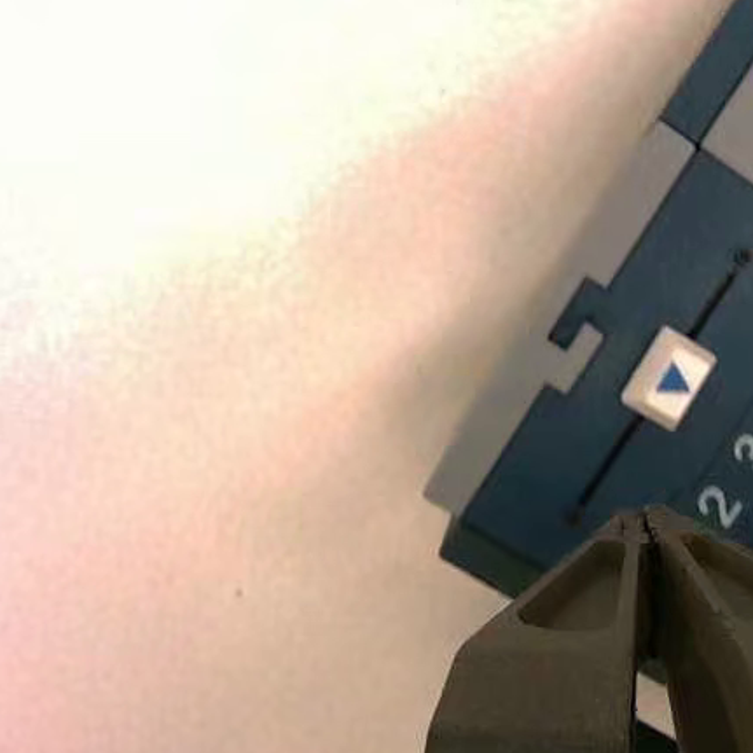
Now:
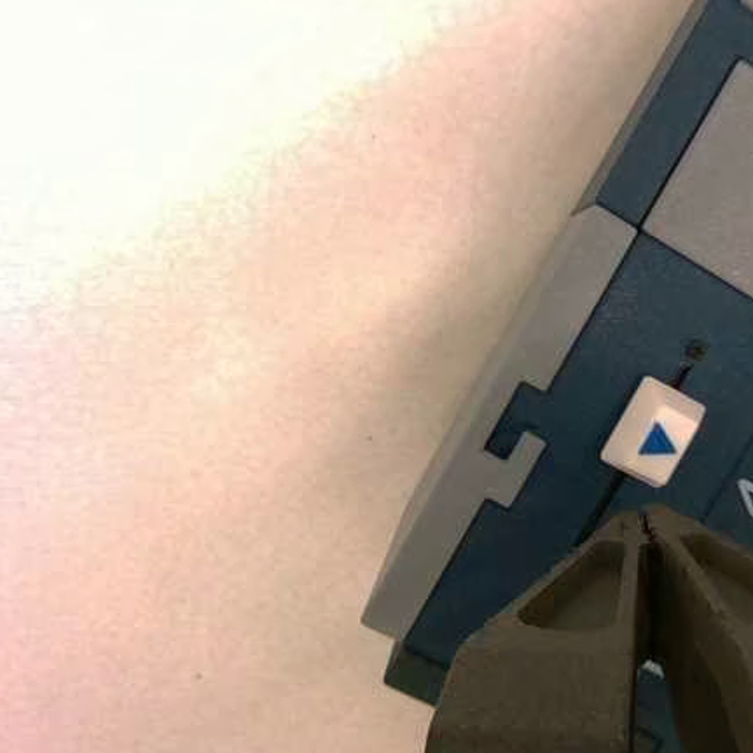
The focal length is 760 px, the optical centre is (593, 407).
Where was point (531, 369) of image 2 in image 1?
[596, 267]
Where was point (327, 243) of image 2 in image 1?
[393, 185]
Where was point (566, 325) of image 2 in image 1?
[628, 228]
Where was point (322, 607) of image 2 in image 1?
[360, 533]
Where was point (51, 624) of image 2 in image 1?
[103, 534]
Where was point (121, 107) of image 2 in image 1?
[216, 49]
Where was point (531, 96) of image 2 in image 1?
[589, 62]
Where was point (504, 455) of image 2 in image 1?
[564, 344]
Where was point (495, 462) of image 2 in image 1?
[556, 350]
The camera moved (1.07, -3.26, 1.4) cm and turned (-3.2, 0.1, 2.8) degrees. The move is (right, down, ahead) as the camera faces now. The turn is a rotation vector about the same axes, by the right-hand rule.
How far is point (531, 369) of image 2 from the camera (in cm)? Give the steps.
Same point in image 1: (596, 267)
Lens distortion: small
With the camera's turn undone = (596, 267) rotated by (3.2, -0.1, -2.8) degrees = (587, 223)
Shift in y = 223 - 369 = -146 px
Pixels from centre = 223 - 407 = -184 px
Depth = (focal length · move down - pixels from centre · move ahead) / shift = (760 · (-3.26) - (-184) · 1.4) / (-146) = (-2477.6 - (-257.6)) / (-146) = -2220 / (-146) = 15.2 cm
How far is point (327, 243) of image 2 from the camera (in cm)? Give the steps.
Same point in image 1: (393, 185)
Lens distortion: small
With the camera's turn undone = (393, 185) rotated by (3.2, -0.1, -2.8) degrees = (376, 148)
Shift in y = 148 - 243 = -95 px
Pixels from centre = 148 - 407 = -259 px
Depth = (focal length · move down - pixels from centre · move ahead) / shift = (760 · (-3.26) - (-259) · 1.4) / (-95) = (-2477.6 - (-362.6)) / (-95) = -2115 / (-95) = 22.3 cm
